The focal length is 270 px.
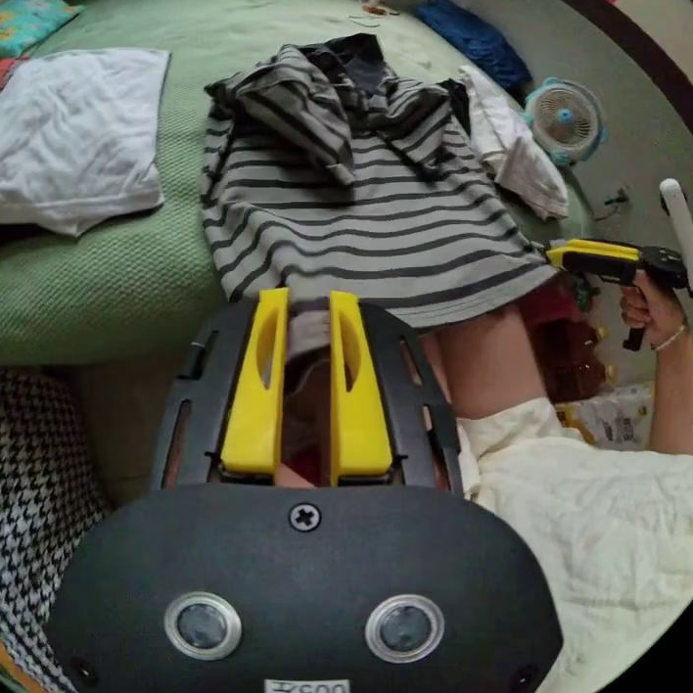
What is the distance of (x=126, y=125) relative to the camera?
0.19 meters

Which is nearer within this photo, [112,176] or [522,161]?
[112,176]

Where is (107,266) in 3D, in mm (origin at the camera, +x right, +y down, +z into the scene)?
(-257, -79, 213)

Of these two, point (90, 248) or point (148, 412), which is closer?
point (90, 248)

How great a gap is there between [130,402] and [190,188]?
58.5cm

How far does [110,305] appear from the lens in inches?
8.84

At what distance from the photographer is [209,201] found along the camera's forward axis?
0.26 m

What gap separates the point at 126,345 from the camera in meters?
0.26

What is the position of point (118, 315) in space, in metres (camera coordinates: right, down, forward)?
(-0.250, -0.026, 0.234)

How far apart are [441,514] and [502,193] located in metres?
0.60

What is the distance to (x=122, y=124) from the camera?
0.618 ft

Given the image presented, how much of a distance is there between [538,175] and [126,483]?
1.21 m

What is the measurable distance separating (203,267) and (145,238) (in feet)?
0.26

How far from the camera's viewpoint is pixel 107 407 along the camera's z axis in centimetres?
52.9

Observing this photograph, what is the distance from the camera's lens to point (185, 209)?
0.26 m

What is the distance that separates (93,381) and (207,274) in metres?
0.59

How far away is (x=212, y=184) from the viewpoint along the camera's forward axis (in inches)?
10.20

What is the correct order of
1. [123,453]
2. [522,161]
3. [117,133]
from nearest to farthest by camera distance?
1. [117,133]
2. [522,161]
3. [123,453]

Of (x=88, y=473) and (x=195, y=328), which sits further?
(x=88, y=473)

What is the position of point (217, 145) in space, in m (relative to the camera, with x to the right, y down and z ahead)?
(-0.156, -0.248, 0.255)

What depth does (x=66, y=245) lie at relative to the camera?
187 mm

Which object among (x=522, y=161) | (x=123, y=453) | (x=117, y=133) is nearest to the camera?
(x=117, y=133)

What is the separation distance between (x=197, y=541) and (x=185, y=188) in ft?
1.16
